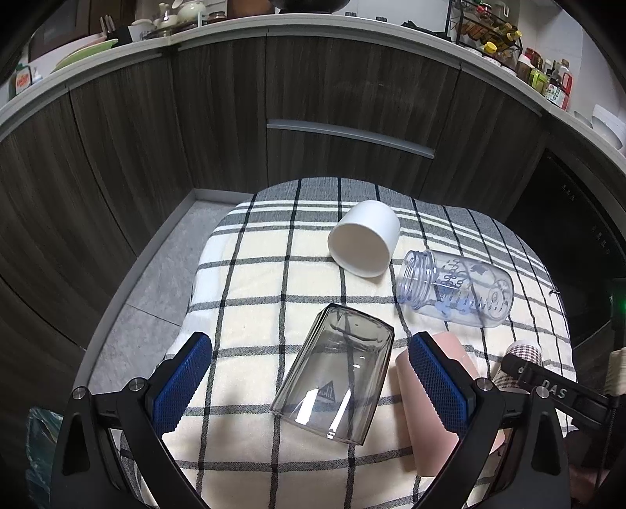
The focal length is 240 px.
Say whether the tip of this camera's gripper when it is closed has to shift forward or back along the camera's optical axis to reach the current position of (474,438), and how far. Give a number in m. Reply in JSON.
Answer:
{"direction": "back", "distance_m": 0.089}

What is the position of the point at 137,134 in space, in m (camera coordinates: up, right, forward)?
(0.447, -0.584, 0.563)

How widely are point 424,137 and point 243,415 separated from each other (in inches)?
34.12

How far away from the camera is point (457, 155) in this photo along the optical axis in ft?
2.18

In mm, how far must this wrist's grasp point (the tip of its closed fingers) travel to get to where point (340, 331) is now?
46

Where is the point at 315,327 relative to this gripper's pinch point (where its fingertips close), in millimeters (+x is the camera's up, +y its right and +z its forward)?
(-10, 4, 39)

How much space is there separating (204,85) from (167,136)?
0.24m

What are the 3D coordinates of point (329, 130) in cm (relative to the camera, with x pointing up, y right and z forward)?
(46.2, 6.6, 72.2)

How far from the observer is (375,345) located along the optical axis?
0.542 feet

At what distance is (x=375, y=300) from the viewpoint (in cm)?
24.8

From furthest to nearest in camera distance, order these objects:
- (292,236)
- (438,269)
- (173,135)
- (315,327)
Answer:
(173,135) > (292,236) > (438,269) > (315,327)

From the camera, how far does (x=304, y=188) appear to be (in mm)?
369

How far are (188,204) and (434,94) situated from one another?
112.8 cm

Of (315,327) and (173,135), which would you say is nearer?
(315,327)

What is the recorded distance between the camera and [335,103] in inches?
25.40

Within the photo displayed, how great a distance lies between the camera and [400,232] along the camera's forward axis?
1.044ft

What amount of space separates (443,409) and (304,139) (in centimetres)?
86.1

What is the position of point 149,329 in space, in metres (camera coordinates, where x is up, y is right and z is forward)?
(-0.221, -0.559, 0.682)

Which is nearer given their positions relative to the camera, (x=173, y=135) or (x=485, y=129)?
(x=485, y=129)

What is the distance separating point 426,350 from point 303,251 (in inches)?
8.19

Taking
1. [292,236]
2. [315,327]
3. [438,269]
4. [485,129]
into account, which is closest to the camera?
[315,327]

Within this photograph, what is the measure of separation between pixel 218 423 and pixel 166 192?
96.0 centimetres

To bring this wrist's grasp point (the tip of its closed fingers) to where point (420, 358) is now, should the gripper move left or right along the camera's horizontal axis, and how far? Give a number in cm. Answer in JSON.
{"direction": "right", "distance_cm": 5.0}

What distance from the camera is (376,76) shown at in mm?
543

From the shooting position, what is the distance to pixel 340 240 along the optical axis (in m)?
0.24

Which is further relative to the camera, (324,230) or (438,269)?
(324,230)

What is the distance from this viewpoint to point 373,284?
261mm
